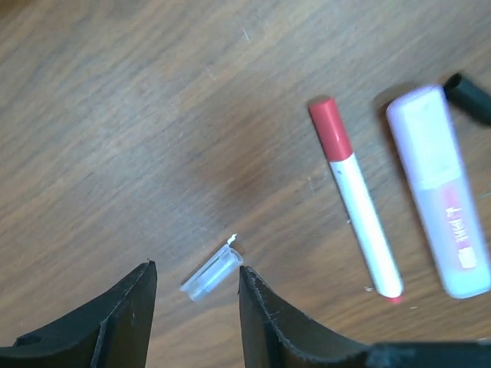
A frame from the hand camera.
### Tap the small black cap @ <472, 100> on its side nearest the pink marker @ <324, 112>. Does it scoot right or left as the camera sees it?
right

### Which direction of camera yaw, right or left, would bring the pink marker @ <324, 112> closer to the middle of the image?
right

### Left or right: which direction should I push the small black cap @ <472, 100> to close its gap with the photo's centre line?
left

